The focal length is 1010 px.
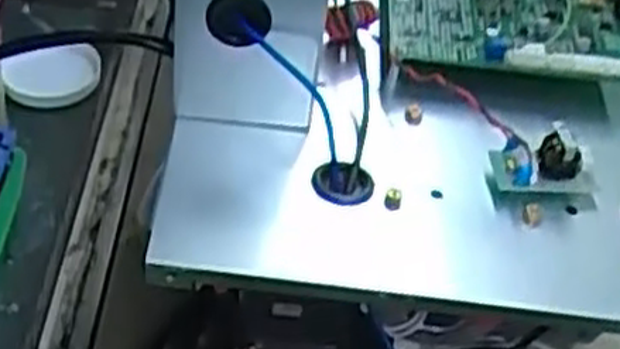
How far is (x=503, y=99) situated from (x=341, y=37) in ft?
0.343

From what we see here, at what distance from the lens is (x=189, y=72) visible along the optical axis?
50.5cm

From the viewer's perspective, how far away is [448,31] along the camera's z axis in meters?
0.583

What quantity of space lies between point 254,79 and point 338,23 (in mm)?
100

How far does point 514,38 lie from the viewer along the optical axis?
0.579 meters

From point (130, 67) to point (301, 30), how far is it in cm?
62.5

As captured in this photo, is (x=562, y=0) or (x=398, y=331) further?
(x=562, y=0)

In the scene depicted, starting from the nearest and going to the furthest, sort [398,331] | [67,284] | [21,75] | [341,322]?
1. [398,331]
2. [341,322]
3. [67,284]
4. [21,75]

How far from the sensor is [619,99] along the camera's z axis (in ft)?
1.875

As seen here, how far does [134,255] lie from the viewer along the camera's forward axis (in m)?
0.878

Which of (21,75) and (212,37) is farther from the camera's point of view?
(21,75)

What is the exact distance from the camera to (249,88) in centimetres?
50.8

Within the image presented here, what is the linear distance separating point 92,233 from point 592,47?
0.523 metres

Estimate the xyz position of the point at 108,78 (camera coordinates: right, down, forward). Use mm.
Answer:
(-219, -104, 1087)

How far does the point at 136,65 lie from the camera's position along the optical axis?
109.6 cm

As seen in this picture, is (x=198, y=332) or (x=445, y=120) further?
(x=198, y=332)

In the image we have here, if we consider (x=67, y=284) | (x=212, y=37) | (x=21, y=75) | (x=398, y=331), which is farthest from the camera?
(x=21, y=75)

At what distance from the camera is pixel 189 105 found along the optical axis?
51.8 cm

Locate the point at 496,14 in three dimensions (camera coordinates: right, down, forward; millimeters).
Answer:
(108, -93, 593)

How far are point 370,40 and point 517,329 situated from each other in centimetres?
18.6

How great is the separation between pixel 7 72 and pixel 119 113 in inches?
5.24

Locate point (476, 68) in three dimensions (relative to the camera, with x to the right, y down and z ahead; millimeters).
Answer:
(91, -58, 557)

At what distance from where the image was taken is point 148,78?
1.075 metres
